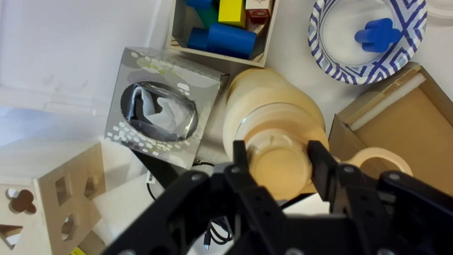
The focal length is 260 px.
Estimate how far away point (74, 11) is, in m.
0.333
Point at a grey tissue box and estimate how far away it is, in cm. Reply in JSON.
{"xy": [207, 83], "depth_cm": 29.0}
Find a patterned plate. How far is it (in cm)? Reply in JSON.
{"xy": [316, 46], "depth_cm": 36.0}
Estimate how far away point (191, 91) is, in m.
0.292
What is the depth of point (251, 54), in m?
0.365
